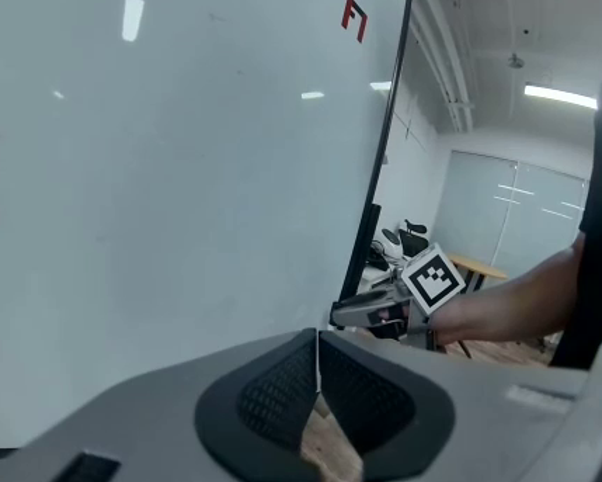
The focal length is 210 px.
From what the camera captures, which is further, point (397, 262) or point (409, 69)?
point (409, 69)

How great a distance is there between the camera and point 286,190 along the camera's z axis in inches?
8.90

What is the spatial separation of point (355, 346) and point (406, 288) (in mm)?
225

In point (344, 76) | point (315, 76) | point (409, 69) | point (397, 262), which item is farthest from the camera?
point (409, 69)

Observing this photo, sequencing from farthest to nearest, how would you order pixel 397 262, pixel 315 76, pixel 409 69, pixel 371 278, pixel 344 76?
pixel 409 69
pixel 397 262
pixel 371 278
pixel 344 76
pixel 315 76

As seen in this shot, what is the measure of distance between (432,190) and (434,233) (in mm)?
719

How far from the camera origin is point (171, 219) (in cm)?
15.5

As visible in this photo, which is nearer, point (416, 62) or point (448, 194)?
point (416, 62)

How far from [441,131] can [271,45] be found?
3.920 m

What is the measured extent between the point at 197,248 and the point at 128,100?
0.127m

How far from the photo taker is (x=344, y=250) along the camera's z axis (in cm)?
35.3

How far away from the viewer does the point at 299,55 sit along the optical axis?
0.171 metres

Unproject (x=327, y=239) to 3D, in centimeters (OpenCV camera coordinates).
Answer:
(3.9, -0.2, 30.9)

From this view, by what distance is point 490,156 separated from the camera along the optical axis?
237.8cm

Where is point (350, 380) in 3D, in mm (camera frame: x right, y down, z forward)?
(20, 60, 81)

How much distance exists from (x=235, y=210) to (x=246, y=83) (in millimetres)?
114

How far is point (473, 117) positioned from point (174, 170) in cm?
410.2

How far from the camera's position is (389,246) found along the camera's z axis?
1.450 meters

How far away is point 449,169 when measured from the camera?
2.836m

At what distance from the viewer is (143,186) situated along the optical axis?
0.132m

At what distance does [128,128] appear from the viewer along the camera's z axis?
0.110 m

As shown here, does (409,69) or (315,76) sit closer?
(315,76)

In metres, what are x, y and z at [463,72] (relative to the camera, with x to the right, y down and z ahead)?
(2.146, -2.205, 1.863)
